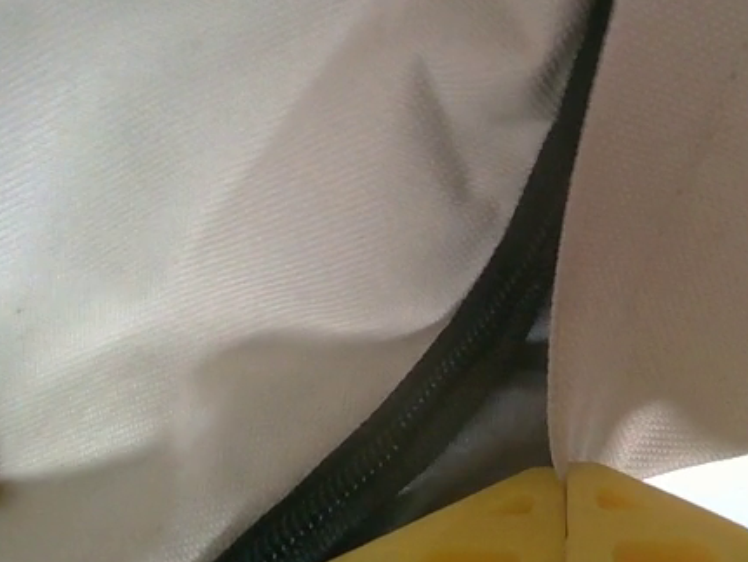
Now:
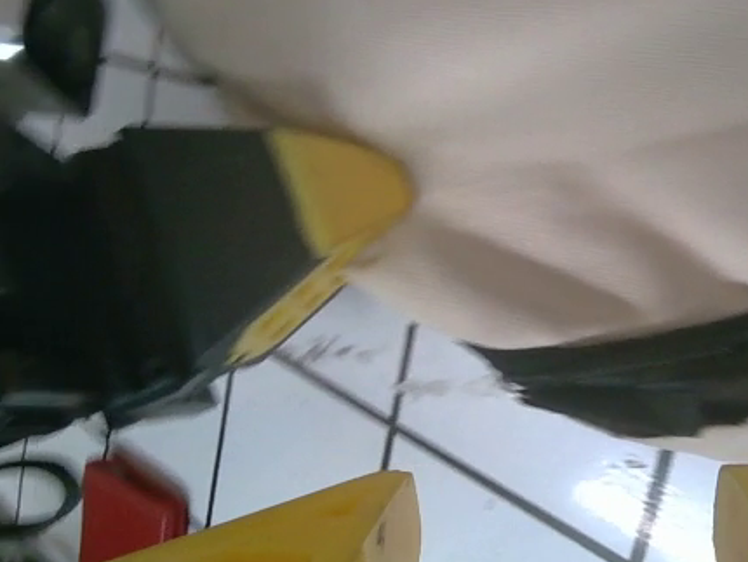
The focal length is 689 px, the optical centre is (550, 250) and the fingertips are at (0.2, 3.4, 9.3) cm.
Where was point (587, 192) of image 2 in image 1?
[163, 354]
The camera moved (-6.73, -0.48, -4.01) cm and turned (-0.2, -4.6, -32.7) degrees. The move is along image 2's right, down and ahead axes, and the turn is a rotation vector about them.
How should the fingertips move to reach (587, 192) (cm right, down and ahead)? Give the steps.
Match in image 1: (163, 354)
Lens distortion: small
Without the rotation = (163, 354) rotated by (0.2, 4.6, 32.7) degrees = (236, 146)
Parallax in x = 236 − 587 = -351 px
Pixels from centre = 236 − 550 = -314 px
Depth = (focal length × move right − pixels from centre × move ahead) / parallax = (689 × (-6.73) − (-314) × (-4.01)) / (-351) = (-4636.97 − 1259.14) / (-351) = -5896.11 / (-351) = 16.8 cm
Right of the camera = (x − centre x) × depth / focal length = (587 − 550) × 16.8 / 689 = 0.9 cm
Down from the camera = (y − centre y) × depth / focal length = (192 − 250) × 16.8 / 689 = -1.4 cm
From the fingertips = (right, down, depth) − fingertips = (0.9, -1.4, 16.8) − (0.2, 3.4, 9.3) = (0.7, -4.8, 7.5) cm
Between the fingers? no
